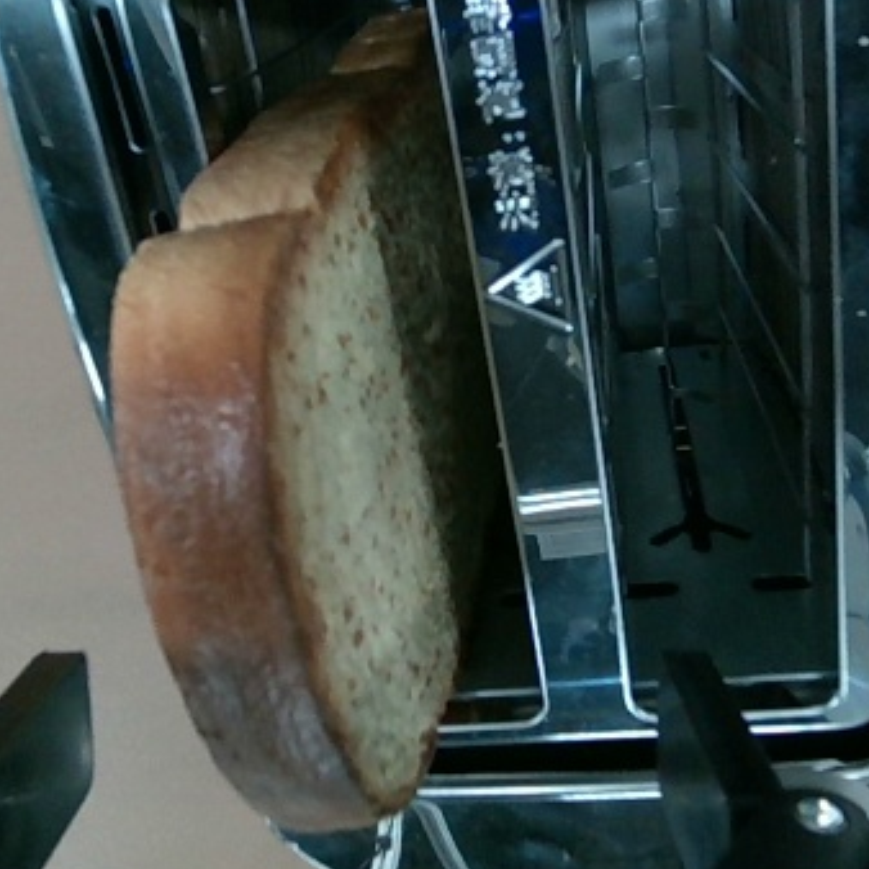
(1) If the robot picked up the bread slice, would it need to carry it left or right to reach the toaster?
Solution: Right.
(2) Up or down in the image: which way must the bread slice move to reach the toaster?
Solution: Up.
